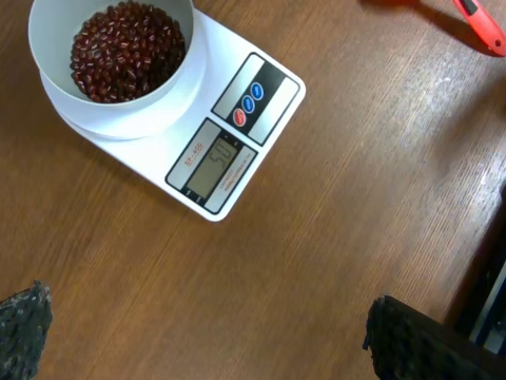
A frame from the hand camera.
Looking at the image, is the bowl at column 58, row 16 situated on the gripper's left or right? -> left
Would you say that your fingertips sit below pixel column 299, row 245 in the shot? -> yep
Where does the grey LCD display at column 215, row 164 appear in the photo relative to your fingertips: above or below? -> above
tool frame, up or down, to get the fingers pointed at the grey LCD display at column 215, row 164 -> down
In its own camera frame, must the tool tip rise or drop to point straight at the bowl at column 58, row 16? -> up
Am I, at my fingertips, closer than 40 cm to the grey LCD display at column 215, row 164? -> yep
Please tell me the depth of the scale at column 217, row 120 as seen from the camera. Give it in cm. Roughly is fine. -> 30
